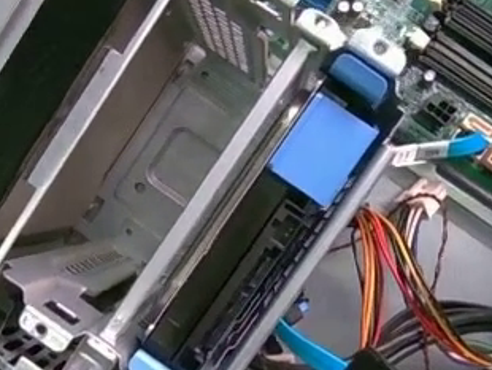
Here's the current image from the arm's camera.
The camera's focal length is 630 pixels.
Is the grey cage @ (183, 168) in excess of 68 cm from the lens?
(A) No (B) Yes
A
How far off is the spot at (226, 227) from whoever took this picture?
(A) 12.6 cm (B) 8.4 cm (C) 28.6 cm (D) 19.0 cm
D
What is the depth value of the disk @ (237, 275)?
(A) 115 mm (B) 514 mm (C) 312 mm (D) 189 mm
D
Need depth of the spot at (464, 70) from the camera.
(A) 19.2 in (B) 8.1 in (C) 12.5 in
C
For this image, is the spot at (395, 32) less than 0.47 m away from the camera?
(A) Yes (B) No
A
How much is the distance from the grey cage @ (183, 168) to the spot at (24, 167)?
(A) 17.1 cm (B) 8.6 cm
A
